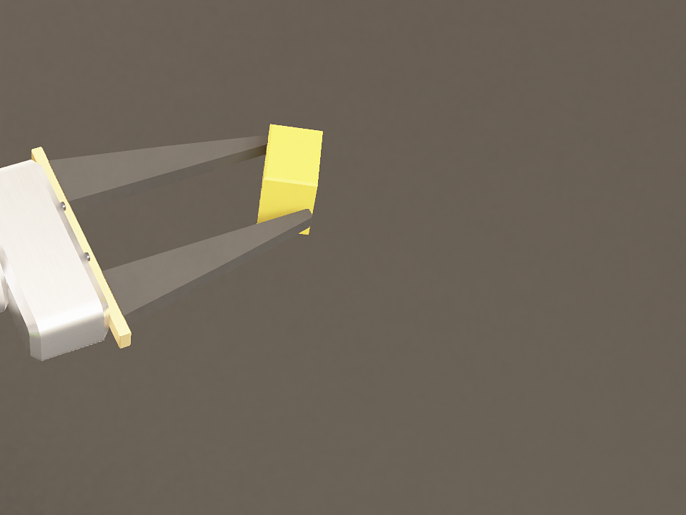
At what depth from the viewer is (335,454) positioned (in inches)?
83.51

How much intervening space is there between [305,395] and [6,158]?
2.089 ft

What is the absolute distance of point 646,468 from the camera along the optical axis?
2.124 meters

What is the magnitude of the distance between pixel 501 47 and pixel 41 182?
1.932 meters

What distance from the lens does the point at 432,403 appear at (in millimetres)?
2185

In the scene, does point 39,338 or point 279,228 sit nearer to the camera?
point 39,338

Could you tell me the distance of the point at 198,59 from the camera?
2650 mm

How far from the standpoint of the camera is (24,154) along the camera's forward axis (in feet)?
8.141

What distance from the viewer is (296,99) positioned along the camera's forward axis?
8.501 feet

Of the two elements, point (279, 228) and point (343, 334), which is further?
point (343, 334)

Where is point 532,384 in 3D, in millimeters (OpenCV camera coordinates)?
(256, 172, 2213)

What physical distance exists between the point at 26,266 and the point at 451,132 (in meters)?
1.787

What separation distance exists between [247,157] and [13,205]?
0.438 feet

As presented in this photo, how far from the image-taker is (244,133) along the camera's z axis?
8.310 ft

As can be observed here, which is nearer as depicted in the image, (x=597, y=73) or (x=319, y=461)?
(x=319, y=461)

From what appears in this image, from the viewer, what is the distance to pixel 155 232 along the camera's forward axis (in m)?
2.380

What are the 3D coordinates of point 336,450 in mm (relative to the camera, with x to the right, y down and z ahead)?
(-9, 250, 2126)
